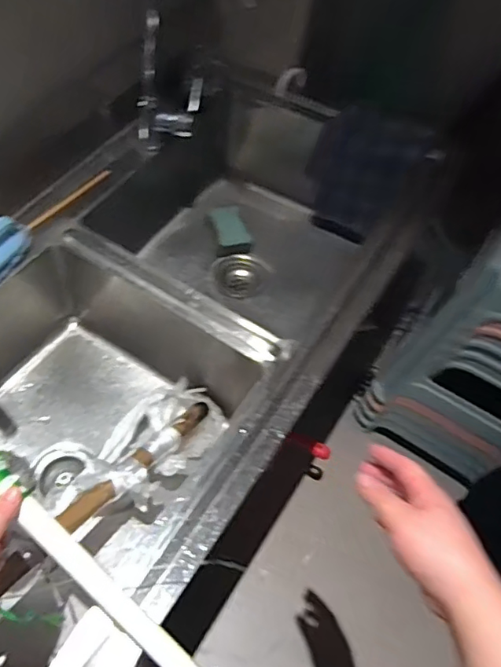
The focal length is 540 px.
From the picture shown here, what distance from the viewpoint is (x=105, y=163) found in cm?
97.0

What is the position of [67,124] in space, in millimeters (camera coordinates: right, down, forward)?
(-331, -377, 919)

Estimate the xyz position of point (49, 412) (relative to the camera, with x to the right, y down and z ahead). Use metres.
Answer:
(-0.363, 0.141, 0.927)

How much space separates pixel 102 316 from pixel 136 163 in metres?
0.302

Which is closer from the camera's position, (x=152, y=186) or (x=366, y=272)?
(x=366, y=272)

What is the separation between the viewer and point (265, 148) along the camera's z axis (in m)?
1.206

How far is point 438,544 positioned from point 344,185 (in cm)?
80.1

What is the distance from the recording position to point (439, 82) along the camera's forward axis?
1248mm

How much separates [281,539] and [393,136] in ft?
3.101

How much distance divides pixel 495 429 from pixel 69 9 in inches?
47.30

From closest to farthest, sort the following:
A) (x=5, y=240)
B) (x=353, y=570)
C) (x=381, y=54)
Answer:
(x=5, y=240)
(x=381, y=54)
(x=353, y=570)

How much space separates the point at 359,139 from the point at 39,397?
0.760m

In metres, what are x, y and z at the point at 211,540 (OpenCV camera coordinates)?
(-0.048, 0.235, 0.622)

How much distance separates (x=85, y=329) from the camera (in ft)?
3.380

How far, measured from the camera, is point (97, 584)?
50.6 cm

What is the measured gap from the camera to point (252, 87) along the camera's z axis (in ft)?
3.797

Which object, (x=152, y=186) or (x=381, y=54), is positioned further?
(x=381, y=54)

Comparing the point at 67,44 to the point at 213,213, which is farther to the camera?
the point at 213,213

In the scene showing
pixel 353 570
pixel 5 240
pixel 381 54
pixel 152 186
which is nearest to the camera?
pixel 5 240

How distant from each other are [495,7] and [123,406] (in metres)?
1.037

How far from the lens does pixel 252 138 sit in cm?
121.5

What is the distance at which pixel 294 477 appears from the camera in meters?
1.431

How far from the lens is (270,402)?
742mm
